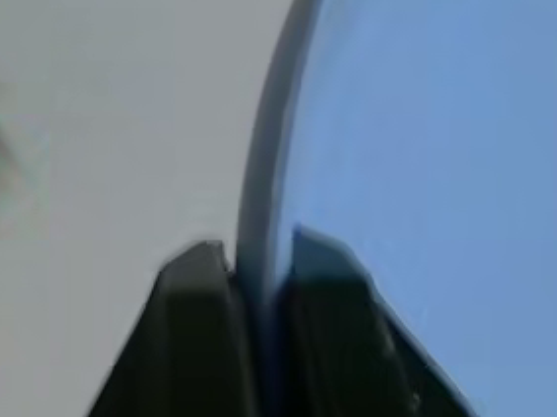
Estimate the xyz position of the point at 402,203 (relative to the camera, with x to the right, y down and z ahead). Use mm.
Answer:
(20, -1, 131)

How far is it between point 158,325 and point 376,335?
2.0cm

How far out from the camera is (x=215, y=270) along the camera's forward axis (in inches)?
3.14

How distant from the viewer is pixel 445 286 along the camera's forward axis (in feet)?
0.447

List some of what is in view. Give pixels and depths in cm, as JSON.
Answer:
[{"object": "blue plate", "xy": [512, 248], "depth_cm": 14.9}]

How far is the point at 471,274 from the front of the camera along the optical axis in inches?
5.55

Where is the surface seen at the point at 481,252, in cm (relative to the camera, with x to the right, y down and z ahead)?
(3.5, 0.8, 14.3)

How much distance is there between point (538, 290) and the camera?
153mm

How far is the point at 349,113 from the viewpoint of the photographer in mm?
123

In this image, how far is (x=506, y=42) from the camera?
0.152 metres

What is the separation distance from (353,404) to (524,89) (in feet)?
0.340

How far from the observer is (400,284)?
5.08 inches

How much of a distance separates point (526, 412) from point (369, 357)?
87 millimetres

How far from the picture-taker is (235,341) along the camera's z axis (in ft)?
0.235
